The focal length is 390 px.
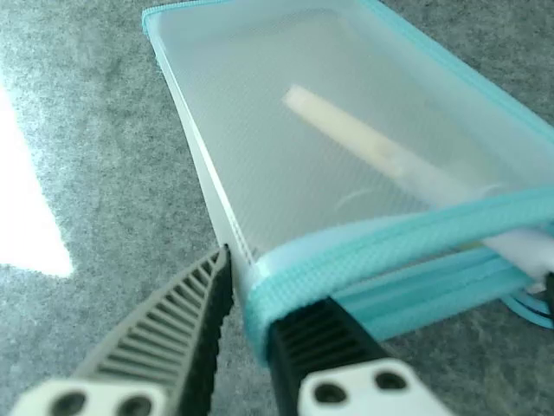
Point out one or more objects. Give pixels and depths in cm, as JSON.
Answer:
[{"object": "pouch", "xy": [252, 173], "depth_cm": 17.1}]

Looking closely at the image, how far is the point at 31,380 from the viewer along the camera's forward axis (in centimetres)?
20.0

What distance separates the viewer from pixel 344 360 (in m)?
0.082

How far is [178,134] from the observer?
222 mm

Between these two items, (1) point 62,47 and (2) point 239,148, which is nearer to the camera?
(2) point 239,148

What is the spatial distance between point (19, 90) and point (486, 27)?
0.904ft

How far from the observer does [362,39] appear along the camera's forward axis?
0.227 m

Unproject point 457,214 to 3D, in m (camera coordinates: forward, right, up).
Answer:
(0.110, 0.051, -0.001)

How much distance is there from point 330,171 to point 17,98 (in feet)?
0.625

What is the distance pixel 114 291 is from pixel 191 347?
0.449 ft

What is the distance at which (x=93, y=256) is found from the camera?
8.29 inches

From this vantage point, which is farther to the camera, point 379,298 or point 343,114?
point 343,114

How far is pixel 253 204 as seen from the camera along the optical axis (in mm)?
159

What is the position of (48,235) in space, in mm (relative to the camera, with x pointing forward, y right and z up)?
(214, -124, -14)

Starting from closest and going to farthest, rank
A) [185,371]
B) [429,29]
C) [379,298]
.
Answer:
[185,371], [379,298], [429,29]

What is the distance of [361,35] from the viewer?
228 mm

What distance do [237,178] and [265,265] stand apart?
0.069 metres

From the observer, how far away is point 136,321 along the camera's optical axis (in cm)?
9.3
